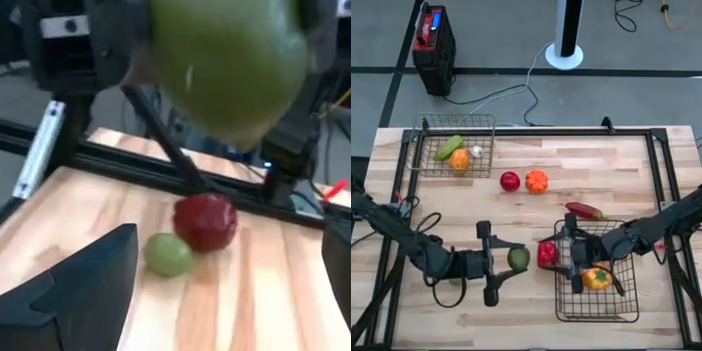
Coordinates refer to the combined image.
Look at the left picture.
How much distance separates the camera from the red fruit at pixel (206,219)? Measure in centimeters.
44.9 cm
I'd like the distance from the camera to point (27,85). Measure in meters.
3.258 m
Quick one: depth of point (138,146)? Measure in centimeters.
70.4 cm
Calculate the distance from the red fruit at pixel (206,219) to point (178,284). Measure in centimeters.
8.5 cm
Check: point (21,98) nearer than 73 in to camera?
no
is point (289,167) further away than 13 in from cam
yes
